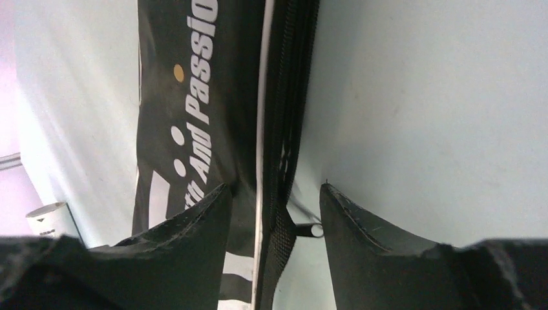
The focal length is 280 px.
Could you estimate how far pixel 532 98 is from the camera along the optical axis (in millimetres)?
88

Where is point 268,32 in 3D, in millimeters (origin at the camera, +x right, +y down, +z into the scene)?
(-3, -49, 110)

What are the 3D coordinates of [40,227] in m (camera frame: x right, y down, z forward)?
(-0.460, 0.141, 0.536)

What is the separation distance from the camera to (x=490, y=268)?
0.109ft

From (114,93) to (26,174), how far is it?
2.705 ft

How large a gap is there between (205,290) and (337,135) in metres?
0.088

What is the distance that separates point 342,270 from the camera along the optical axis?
0.094 m

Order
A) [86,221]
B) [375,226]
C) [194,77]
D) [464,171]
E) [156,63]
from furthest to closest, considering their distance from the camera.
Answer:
1. [86,221]
2. [156,63]
3. [194,77]
4. [464,171]
5. [375,226]

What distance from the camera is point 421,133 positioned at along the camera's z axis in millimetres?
112

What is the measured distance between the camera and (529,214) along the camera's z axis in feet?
0.322

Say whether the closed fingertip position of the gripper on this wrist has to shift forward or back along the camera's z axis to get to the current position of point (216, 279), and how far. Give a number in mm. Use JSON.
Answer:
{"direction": "back", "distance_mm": 43}

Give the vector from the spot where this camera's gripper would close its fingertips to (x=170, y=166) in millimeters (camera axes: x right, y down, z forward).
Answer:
(-72, -10, 41)

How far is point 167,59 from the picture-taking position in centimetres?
15.3

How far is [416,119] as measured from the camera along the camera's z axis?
0.366ft

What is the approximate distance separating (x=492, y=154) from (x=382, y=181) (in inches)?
1.68

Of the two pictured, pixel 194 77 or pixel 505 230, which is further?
pixel 194 77

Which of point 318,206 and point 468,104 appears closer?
point 468,104

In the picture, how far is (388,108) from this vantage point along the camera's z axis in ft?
0.385

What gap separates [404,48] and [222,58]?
0.075 m

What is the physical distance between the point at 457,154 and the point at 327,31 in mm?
74

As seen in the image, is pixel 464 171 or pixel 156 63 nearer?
pixel 464 171

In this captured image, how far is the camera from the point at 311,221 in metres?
0.164

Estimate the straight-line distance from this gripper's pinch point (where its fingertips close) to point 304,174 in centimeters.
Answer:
1.9

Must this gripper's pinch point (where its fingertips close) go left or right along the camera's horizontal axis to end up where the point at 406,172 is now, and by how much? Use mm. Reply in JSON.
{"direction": "right", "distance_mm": 57}

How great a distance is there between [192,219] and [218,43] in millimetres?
76

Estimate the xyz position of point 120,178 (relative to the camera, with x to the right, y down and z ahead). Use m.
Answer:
(-0.191, 0.028, 0.338)

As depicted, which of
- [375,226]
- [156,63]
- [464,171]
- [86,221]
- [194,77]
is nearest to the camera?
[375,226]
